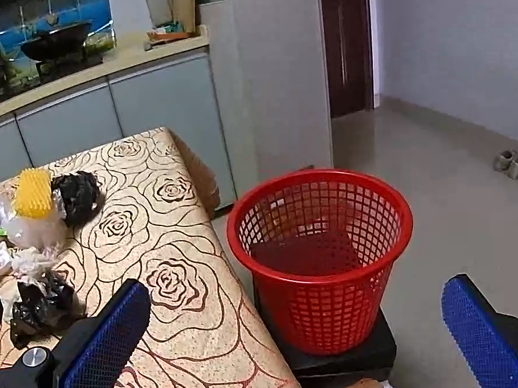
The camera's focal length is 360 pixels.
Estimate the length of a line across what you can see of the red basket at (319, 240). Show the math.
True span ≈ 18.7 cm
Edge pixels: (229, 218), (385, 284)
Apparent span = √((385 − 229)² + (284 − 218)²) = 169 px
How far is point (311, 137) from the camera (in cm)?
131.5
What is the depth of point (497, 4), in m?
1.516
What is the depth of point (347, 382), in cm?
45.6
